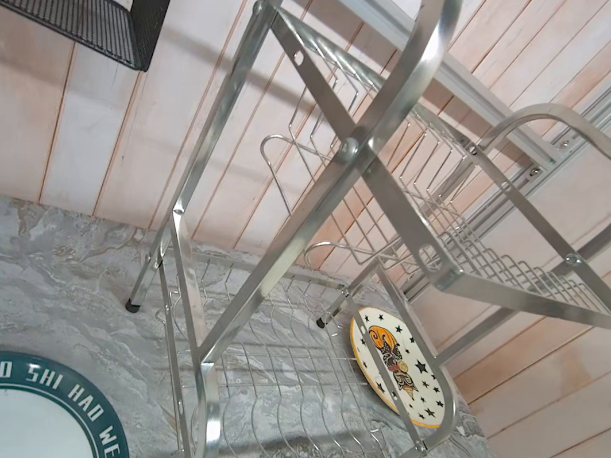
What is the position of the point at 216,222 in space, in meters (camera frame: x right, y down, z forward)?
(-0.141, -0.007, 0.597)

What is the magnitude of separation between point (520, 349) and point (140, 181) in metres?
0.72

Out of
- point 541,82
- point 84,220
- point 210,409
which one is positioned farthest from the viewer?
point 541,82

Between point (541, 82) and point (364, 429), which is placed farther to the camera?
point (541, 82)

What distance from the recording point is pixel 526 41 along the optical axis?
0.62 m

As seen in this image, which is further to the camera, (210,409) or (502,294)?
(210,409)

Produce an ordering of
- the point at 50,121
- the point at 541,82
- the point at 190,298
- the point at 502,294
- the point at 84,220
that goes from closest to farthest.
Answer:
the point at 502,294
the point at 190,298
the point at 50,121
the point at 84,220
the point at 541,82

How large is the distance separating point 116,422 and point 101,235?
0.24 m

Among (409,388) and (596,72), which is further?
(596,72)

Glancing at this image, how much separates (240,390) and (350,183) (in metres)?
0.34

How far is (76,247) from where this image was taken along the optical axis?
44.7 cm

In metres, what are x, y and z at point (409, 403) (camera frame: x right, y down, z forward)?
(0.160, 0.257, 0.590)

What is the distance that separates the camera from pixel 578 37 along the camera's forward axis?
654 mm

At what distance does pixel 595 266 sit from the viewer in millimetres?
696

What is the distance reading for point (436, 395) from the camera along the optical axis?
65.1 centimetres

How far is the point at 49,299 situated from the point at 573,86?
85.8 cm

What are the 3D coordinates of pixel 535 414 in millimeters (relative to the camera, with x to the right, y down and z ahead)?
(411, 316, 694)

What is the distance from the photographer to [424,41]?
0.16 metres

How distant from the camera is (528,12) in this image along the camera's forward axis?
0.59 m

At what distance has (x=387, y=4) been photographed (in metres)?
0.46

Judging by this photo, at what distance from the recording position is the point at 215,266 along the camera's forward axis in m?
0.57

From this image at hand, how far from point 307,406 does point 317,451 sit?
0.179ft

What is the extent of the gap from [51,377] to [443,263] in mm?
340
